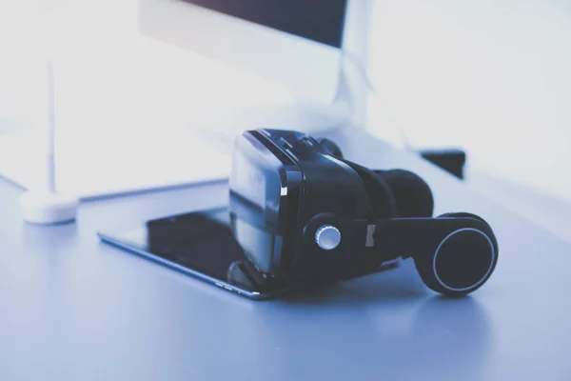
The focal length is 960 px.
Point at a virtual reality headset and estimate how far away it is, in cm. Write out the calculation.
Pixel: (345, 217)
Edge pixels: (229, 181), (496, 261)
Size in pixels = sqrt((496 - 229)**2 + (261 - 181)**2) = 279 px
True size ~ 28.1 cm
Distance = focal length * true size / size in pixels = 960 * 28.1 / 279 = 96.7 cm
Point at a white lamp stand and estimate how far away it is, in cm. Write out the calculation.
Pixel: (49, 195)
Edge pixels: (49, 224), (50, 62)
Size in pixels = sqrt((50 - 49)**2 + (224 - 62)**2) = 162 px
True size ~ 19.6 cm
Distance = focal length * true size / size in pixels = 960 * 19.6 / 162 = 116.1 cm
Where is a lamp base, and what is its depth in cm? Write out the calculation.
Pixel: (48, 208)
Edge pixels: (21, 206), (76, 209)
Size in pixels = sqrt((76 - 21)**2 + (209 - 206)**2) = 55 px
True size ~ 6.7 cm
Distance = focal length * true size / size in pixels = 960 * 6.7 / 55 = 116.9 cm
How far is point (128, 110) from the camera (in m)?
1.483
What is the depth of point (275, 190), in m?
0.956
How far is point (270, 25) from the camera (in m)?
1.425
